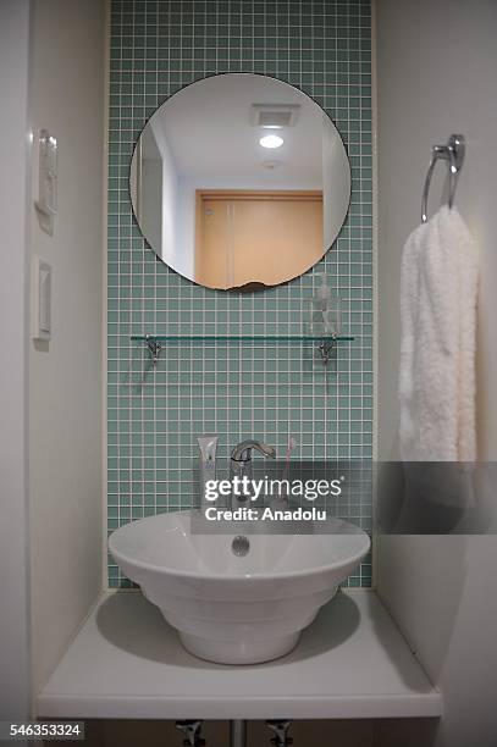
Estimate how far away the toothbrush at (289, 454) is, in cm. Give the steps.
Edges: (293, 436), (284, 478)
Physical size across the view ≈ 11.5 cm
Size in the image = √((293 - 284)² + (478 - 436)²) = 43 px
Focal length ≈ 560 px
Distance = focal length × physical size / size in the image = 560 × 11.5 / 43 = 149.8 cm
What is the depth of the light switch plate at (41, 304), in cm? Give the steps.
Edges: (42, 259), (42, 342)
Physical size across the view ≈ 15.1 cm
Size in the image = 342 - 259 = 83 px
Distance = focal length × physical size / size in the image = 560 × 15.1 / 83 = 101.9 cm
